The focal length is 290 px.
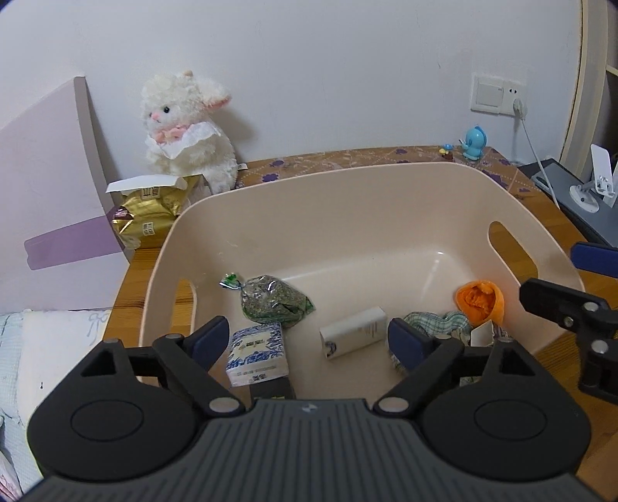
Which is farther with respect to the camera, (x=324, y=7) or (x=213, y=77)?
(x=213, y=77)

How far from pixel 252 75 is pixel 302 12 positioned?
149 mm

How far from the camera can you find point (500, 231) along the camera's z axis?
0.355 m

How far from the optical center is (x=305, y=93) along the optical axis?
47.8 cm

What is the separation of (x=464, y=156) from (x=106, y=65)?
0.752 meters

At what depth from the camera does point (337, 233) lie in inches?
11.80

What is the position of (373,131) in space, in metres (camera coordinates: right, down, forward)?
(0.129, -0.245, 0.542)

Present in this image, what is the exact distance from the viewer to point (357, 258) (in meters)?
0.324

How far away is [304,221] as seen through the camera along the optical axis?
28.4 centimetres

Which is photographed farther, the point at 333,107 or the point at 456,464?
the point at 333,107

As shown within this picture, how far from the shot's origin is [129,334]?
284 millimetres

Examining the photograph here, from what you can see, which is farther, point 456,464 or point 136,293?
point 136,293

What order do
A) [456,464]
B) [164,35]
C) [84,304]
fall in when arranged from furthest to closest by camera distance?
1. [84,304]
2. [164,35]
3. [456,464]

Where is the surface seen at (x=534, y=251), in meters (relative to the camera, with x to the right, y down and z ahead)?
(0.191, 0.000, 0.191)

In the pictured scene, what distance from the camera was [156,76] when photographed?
0.348 metres

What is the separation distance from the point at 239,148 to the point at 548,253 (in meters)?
0.537

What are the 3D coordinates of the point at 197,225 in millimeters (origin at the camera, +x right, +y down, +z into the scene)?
(-101, -24, 247)

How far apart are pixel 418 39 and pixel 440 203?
1.234ft

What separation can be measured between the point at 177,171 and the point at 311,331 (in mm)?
326

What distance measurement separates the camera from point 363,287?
0.306 meters

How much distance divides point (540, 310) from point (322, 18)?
0.518 meters

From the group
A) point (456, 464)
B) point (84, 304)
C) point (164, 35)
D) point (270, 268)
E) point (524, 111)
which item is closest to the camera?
point (456, 464)

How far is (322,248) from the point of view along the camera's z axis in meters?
0.309
